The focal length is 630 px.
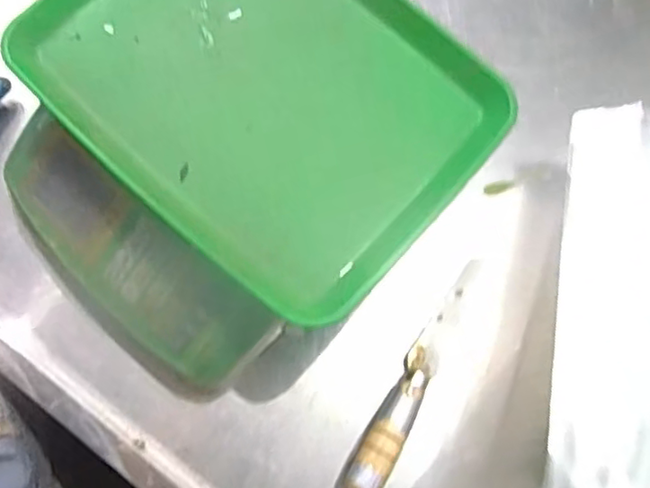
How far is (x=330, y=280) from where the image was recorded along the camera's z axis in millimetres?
385

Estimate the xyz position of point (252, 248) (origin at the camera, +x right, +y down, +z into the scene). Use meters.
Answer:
(-0.047, 0.003, 0.392)

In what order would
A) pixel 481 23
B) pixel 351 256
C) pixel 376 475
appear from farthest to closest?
pixel 481 23 → pixel 376 475 → pixel 351 256

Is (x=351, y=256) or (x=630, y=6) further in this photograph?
(x=630, y=6)

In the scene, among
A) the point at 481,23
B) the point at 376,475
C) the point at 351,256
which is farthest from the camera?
the point at 481,23

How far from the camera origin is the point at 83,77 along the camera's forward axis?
16.17 inches

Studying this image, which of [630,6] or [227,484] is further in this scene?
[630,6]

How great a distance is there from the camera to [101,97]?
40.9cm

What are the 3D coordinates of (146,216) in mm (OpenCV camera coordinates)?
(-123, -19, 421)

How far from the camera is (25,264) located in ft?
1.56

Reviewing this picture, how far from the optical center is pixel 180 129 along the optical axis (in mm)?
410

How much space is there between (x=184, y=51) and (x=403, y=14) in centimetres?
15.3

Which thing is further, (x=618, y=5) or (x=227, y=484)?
(x=618, y=5)

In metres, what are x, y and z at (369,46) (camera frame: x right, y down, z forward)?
(0.030, -0.137, 0.434)

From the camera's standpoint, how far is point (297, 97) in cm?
42.3

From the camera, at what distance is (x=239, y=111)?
1.368 ft

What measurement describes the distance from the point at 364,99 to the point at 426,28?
6.8 cm

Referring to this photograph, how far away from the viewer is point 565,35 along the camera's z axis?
22.46 inches

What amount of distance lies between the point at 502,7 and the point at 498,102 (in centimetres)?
19.7

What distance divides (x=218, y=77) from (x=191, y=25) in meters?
0.04

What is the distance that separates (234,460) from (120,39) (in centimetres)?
30.7

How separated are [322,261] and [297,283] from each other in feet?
0.07

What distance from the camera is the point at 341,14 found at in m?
0.44
